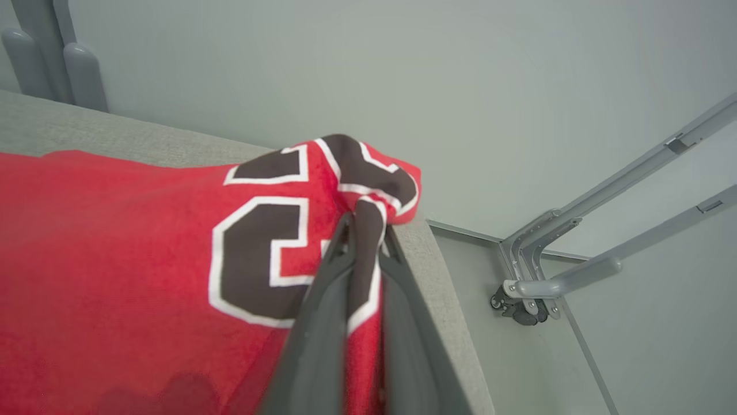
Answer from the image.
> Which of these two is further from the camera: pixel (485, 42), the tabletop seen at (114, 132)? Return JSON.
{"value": "pixel (485, 42)"}
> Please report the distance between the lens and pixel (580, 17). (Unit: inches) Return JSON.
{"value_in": 15.1}
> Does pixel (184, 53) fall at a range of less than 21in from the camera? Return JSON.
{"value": true}
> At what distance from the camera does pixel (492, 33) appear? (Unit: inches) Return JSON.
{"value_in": 15.3}
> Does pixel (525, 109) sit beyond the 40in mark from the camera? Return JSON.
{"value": false}
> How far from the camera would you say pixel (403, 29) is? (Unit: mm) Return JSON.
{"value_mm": 376}
